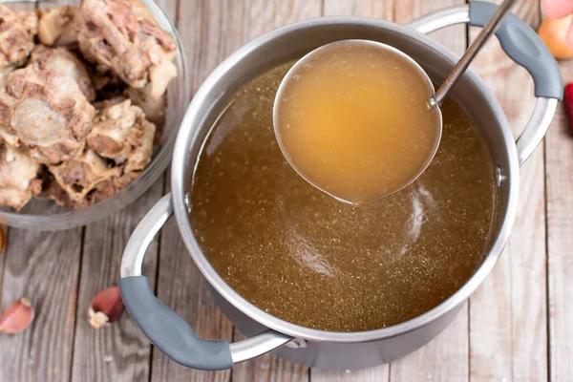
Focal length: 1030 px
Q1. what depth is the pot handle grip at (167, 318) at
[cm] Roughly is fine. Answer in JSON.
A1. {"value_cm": 58}

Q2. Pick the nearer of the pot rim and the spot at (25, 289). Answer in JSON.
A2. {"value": "pot rim"}

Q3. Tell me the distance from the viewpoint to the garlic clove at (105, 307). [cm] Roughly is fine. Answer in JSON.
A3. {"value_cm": 72}

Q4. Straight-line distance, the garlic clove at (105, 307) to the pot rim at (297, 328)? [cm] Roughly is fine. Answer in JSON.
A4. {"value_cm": 19}

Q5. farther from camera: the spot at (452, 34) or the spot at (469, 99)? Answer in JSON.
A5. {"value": "spot at (452, 34)"}

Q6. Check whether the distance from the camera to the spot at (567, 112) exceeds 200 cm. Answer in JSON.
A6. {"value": false}

